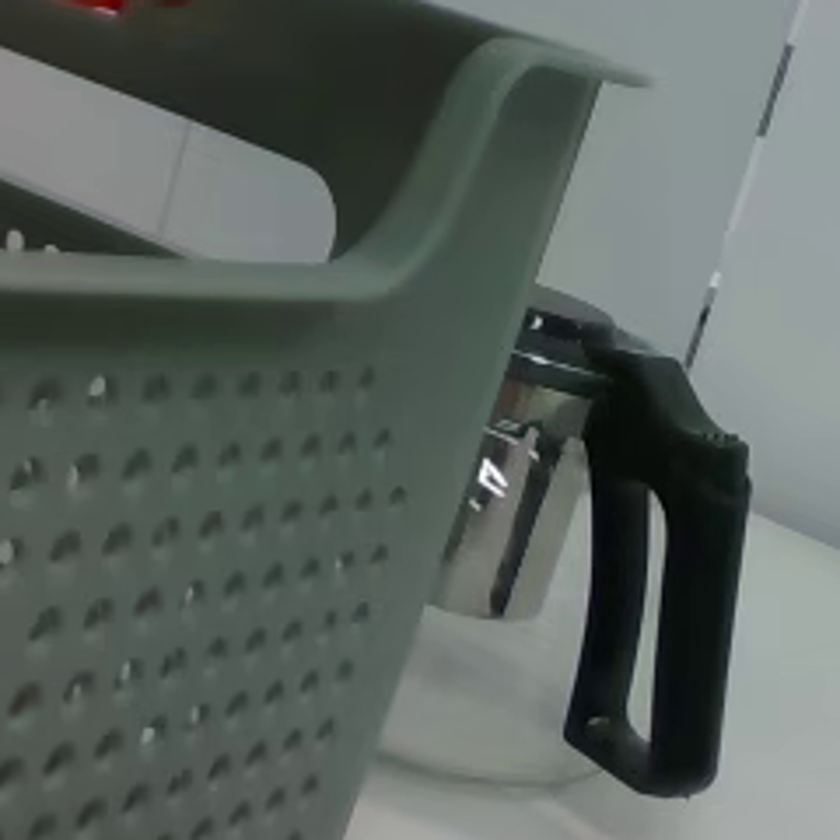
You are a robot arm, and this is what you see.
### Tell me the actual length of the black loop handle. [mm] Roughly is fine. Tell me briefly.
108 mm, roughly.

### depth from camera for the black loop handle
[mm] Roughly is fine. Tell me briefly.
Approximately 526 mm.

